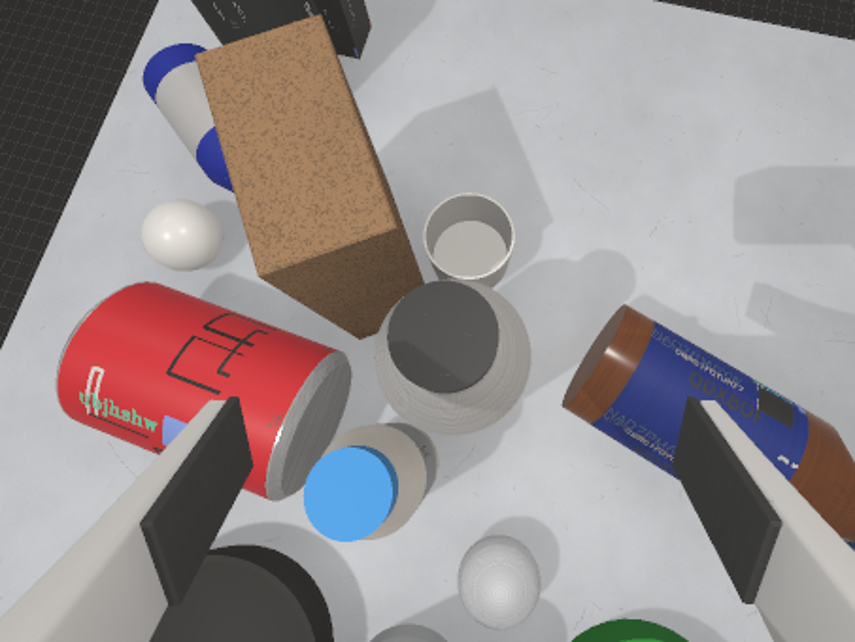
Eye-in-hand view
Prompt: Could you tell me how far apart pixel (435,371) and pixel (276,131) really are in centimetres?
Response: 9.8 centimetres.

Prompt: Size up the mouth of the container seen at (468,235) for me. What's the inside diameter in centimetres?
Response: 4.5 centimetres.

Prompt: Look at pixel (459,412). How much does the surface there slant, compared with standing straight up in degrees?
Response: 26°.

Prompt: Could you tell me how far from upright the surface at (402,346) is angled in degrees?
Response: 90°.

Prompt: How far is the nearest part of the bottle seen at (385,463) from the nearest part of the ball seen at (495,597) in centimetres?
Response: 3.2 centimetres.

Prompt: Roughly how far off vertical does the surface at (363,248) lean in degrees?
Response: 1°.

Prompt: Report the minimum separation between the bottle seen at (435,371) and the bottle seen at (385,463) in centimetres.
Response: 0.8 centimetres.

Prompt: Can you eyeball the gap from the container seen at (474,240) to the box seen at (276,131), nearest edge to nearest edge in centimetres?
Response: 0.7 centimetres.

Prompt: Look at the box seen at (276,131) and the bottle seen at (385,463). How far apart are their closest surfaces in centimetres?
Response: 5.0 centimetres.

